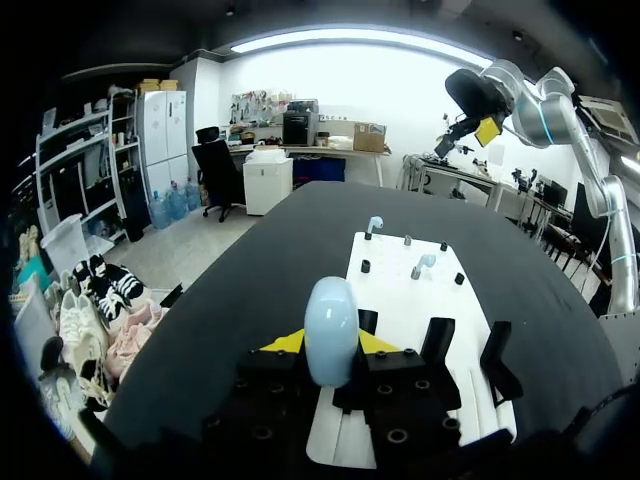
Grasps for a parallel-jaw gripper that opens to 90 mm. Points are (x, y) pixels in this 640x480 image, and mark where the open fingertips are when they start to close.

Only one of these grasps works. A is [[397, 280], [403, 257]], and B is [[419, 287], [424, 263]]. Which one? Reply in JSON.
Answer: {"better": "B", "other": "misses"}

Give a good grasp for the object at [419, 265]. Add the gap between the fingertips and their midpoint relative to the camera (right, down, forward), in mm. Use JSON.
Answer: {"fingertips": [[402, 266], [439, 281]], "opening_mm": 49, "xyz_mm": [99, 26, 228]}

